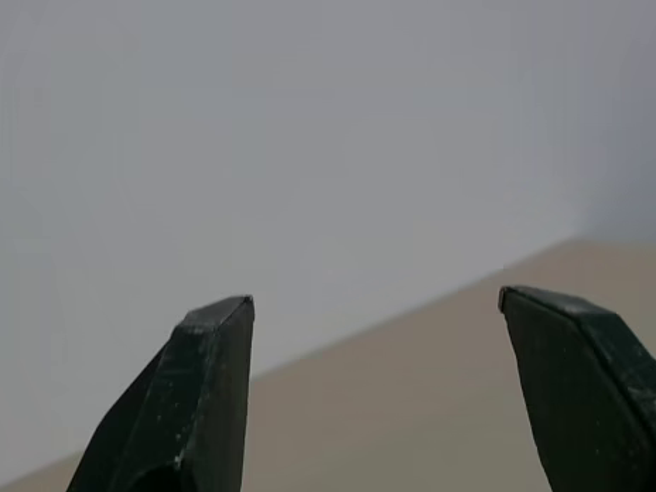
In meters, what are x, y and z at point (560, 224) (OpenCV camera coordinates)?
(0.338, -0.032, 0.811)

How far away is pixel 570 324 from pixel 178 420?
5.4 cm

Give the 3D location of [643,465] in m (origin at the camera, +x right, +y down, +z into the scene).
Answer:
(0.035, 0.025, 0.062)

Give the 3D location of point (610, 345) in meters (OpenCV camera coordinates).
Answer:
(0.037, 0.013, 0.073)

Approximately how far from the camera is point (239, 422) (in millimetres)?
88

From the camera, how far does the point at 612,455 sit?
67 mm

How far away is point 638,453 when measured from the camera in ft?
0.206

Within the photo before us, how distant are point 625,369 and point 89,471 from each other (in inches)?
2.54

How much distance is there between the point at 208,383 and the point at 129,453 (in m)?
0.012

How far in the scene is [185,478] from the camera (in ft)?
0.197

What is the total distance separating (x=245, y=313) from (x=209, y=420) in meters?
0.032

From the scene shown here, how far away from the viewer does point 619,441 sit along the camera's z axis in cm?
6.6

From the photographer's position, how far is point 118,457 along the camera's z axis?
0.200 ft

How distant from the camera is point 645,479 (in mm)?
62

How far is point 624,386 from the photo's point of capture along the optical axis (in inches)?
2.63

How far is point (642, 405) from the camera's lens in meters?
0.065
